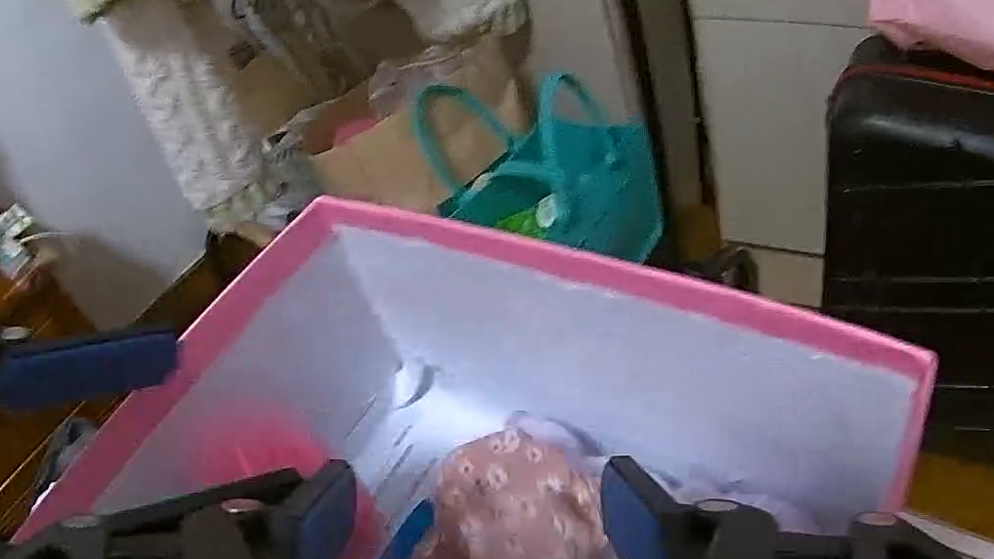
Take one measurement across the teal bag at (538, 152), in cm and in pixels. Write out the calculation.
Real size ≈ 35.1 cm
Opposite edges: (412, 123), (657, 180)
Size in pixels = sqrt((657 - 412)^2 + (180 - 123)^2) = 252 px
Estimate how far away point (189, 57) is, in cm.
77.1
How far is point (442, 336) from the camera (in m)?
0.277
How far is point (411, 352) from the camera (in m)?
0.303
